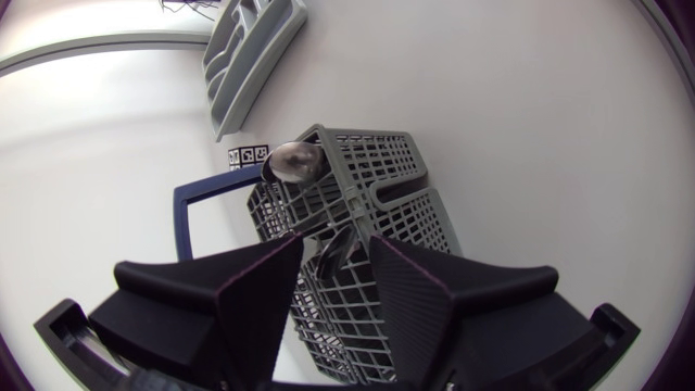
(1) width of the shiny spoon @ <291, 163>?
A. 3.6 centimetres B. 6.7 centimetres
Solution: A.
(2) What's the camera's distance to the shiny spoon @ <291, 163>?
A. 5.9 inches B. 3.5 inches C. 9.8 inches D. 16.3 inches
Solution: A.
